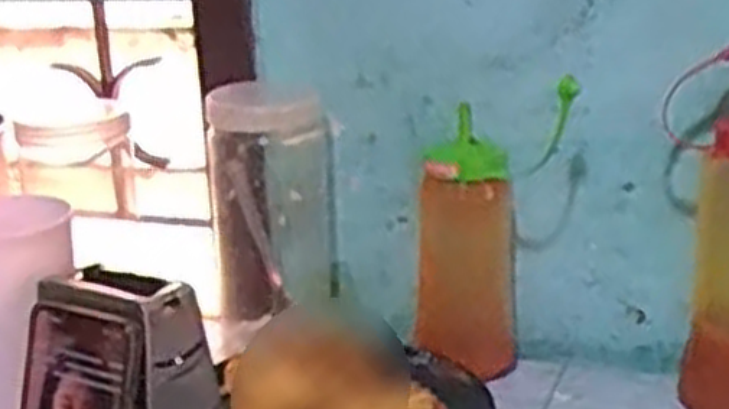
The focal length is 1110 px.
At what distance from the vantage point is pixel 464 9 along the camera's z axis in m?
0.813

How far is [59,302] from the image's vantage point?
0.622 metres

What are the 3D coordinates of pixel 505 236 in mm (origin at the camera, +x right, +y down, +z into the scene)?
(104, 24, 826)

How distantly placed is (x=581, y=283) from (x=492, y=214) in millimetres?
100

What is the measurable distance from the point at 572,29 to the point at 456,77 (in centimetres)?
8.9

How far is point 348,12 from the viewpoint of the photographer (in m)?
0.832

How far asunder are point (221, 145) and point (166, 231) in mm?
139

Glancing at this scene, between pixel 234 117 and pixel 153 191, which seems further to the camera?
pixel 153 191

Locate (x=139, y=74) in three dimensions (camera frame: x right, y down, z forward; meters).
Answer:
(-0.195, -0.113, 0.960)

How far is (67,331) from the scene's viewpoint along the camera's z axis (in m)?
0.606

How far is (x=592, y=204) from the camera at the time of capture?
83.3 cm

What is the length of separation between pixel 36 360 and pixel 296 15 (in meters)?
0.353

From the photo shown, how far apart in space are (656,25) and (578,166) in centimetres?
11.3

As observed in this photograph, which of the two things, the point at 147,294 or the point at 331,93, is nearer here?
the point at 147,294

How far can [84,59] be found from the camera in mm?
1025

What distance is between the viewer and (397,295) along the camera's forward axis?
0.931 metres

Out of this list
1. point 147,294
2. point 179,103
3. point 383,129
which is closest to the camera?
point 147,294

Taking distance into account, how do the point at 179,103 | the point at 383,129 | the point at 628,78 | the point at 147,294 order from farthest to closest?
the point at 179,103, the point at 383,129, the point at 628,78, the point at 147,294

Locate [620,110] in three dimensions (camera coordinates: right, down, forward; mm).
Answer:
(180, -66, 804)

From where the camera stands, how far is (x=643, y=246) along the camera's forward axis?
83.4 centimetres

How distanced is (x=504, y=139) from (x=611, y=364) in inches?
7.61

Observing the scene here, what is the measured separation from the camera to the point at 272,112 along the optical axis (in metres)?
0.831
